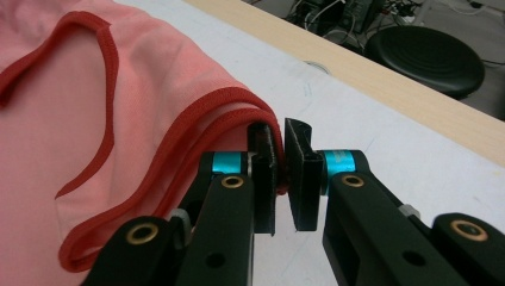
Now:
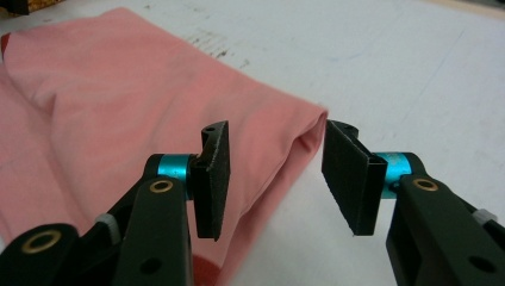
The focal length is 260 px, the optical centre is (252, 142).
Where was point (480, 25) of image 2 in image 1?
[393, 132]
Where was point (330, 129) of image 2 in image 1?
on the gripper
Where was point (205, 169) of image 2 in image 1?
on the gripper
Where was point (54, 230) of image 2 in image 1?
on the gripper
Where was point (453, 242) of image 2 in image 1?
on the gripper
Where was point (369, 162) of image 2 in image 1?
on the gripper
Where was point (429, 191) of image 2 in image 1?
on the gripper
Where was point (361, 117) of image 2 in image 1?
out of view
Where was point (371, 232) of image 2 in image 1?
on the gripper
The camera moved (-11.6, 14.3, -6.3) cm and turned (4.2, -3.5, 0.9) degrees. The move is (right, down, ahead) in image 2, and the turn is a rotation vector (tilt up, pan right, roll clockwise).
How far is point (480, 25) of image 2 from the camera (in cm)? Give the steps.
Same point in image 1: (393, 132)
Lens distortion: small
Without the rotation = (393, 132) rotated by (-4.2, 3.5, -0.9) degrees = (414, 149)
Disparity in y = 149 − 25 = 124 px
Pixels from centre = 149 − 142 = 7 px
Depth = (focal length × move down − pixels from centre × move ahead) / disparity = (260 × 14.3 − 7 × (-6.3)) / 124 = (3718 − (-44.1)) / 124 = 3762.1 / 124 = 30.3 cm
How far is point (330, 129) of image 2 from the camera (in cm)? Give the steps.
Same point in image 1: it moves with the camera, so can't triangulate
Depth by eye ≈ 10.5 cm
